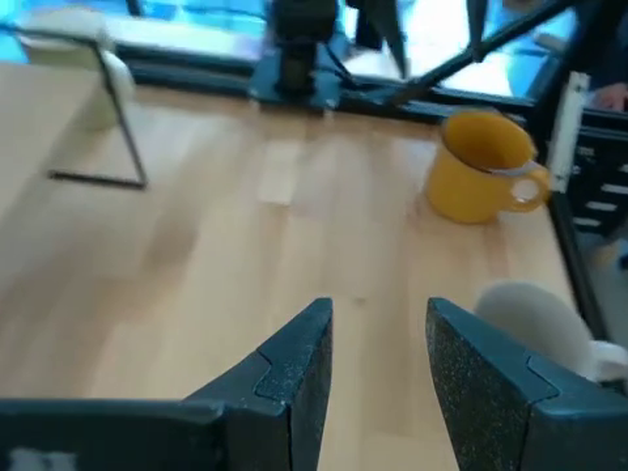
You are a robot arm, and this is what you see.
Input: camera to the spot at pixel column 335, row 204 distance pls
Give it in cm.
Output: About 52.1 cm
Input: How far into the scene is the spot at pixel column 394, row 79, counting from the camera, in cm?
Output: About 64.3 cm
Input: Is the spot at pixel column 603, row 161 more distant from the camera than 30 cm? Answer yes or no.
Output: Yes
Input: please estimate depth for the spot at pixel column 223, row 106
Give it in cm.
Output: About 62.2 cm
